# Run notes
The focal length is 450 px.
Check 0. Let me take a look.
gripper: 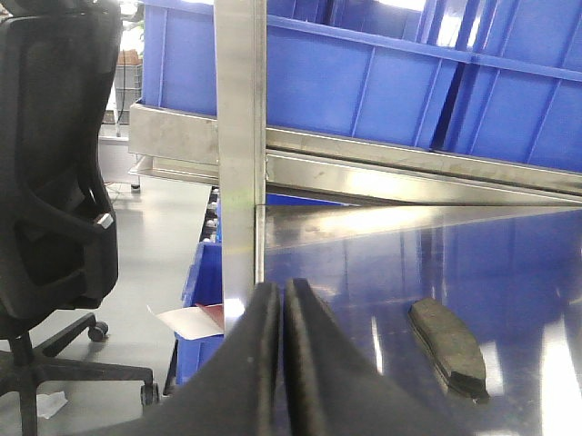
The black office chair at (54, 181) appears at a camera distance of 97.6 centimeters.
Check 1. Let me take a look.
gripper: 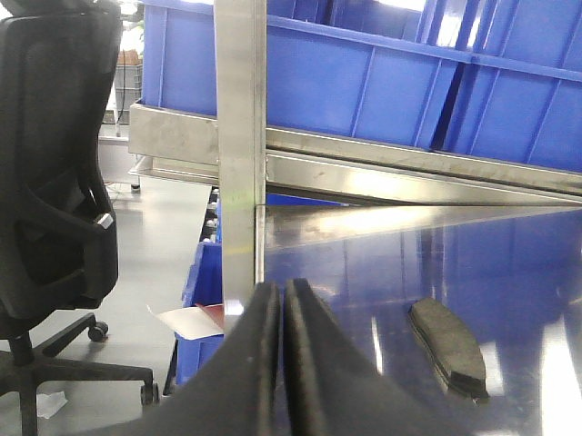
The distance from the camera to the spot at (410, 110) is 67.8 centimeters.
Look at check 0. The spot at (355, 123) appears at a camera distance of 67.9 centimeters.
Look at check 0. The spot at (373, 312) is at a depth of 40.7 centimeters.
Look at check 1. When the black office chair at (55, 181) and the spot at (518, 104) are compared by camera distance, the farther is the black office chair at (55, 181).
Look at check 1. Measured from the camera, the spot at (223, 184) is 63.0 centimeters away.
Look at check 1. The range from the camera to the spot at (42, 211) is 90.1 centimeters.
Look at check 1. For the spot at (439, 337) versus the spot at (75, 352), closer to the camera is the spot at (439, 337).
